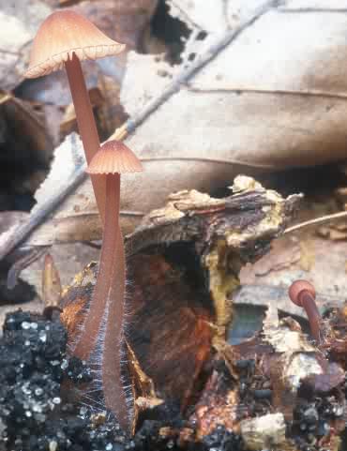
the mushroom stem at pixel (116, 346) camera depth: 14.5 cm
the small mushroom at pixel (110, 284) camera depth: 14.5 cm
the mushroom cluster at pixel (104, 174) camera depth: 15.1 cm
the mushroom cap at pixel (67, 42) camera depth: 13.9 cm
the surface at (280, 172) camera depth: 19.2 cm
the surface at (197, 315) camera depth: 15.0 cm
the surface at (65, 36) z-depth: 14.0 cm
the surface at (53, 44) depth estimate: 14.0 cm
